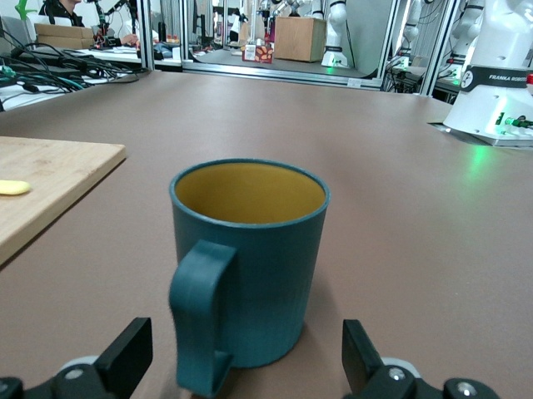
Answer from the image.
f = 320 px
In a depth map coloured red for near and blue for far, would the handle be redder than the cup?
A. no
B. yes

B. yes

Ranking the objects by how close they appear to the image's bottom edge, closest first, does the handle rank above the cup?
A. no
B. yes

B. yes

